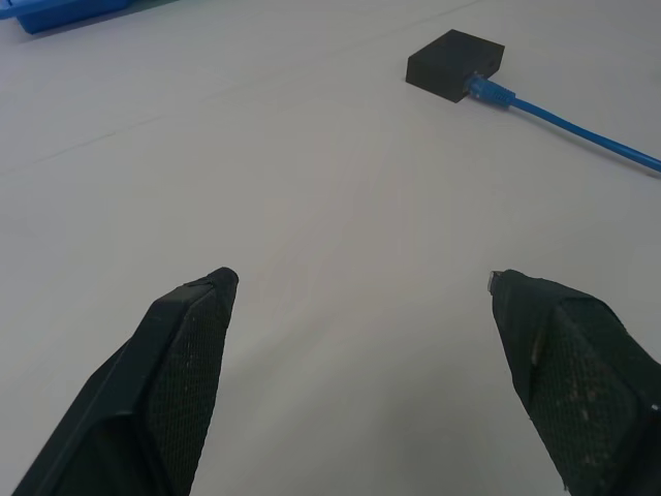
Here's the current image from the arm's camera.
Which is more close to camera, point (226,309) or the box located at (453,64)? point (226,309)
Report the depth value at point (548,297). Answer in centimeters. around 7.6 centimeters
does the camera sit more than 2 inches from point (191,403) yes
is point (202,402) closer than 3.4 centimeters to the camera no
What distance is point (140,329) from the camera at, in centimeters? around 6.8 centimeters
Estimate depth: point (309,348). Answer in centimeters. around 13.7 centimeters
